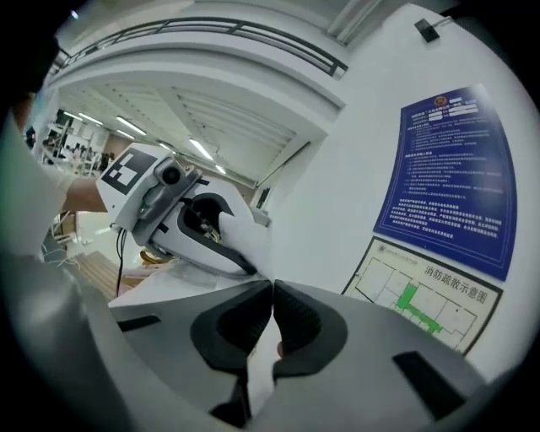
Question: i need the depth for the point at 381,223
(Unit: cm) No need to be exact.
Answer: Roughly 26 centimetres from the viewpoint.

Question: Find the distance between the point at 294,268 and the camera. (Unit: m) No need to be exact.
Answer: The depth is 0.56 metres.

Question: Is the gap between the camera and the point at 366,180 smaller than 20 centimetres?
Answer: no

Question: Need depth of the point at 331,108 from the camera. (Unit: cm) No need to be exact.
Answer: Depth: 78 centimetres.

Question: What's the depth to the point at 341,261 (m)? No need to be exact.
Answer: The camera is 0.34 metres from the point at 341,261.

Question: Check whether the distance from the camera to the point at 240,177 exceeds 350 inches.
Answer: no

